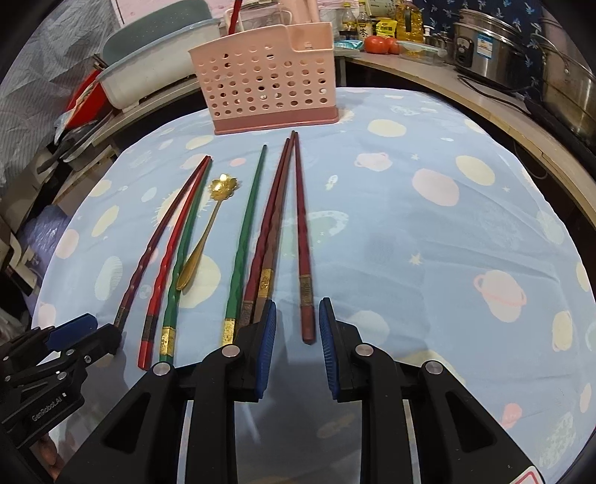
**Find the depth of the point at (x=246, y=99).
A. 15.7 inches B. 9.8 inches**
B

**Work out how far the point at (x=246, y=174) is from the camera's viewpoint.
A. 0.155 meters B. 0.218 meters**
B

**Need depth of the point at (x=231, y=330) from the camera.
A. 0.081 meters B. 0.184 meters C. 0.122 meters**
C

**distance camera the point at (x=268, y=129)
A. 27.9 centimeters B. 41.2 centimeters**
A

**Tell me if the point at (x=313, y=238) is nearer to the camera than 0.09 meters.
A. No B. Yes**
A

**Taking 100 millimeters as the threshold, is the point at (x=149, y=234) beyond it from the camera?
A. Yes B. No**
A

